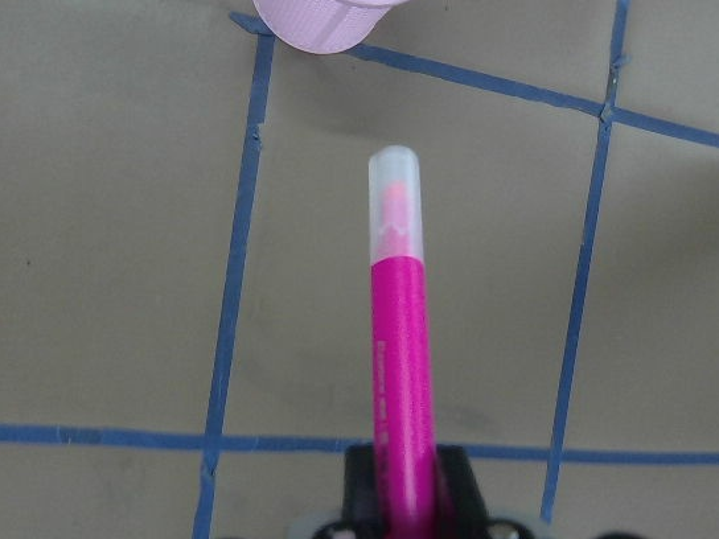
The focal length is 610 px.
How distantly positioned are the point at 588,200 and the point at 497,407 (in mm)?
158

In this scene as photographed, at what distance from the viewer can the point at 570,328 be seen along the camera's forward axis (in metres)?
0.433

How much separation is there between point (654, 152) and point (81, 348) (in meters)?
0.402

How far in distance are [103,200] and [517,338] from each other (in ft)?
0.907

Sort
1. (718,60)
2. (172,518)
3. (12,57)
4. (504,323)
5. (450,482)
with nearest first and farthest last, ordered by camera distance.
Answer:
(450,482)
(12,57)
(172,518)
(504,323)
(718,60)

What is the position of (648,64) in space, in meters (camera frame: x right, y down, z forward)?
(0.205, -0.146, 0.434)

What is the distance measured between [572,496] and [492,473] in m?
0.070

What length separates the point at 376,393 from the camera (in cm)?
16.1

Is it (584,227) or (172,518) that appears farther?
(584,227)

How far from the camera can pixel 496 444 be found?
16.70 inches

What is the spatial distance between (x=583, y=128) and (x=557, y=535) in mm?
290

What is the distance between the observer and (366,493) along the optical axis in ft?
0.438

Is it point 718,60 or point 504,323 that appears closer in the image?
point 504,323

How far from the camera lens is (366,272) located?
38.7 centimetres

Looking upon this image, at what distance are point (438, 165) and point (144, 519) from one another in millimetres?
279

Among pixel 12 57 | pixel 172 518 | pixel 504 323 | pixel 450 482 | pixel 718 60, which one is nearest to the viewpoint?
pixel 450 482

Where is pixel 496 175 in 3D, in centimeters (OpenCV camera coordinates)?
(9.1, -6.3, 40.7)

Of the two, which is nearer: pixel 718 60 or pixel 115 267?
pixel 115 267

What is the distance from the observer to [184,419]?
363mm

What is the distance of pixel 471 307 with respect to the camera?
41.0 centimetres

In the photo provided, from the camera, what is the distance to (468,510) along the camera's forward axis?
12.4 cm

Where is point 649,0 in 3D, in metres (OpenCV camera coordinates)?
(0.204, -0.190, 0.430)

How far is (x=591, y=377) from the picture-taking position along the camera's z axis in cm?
44.2
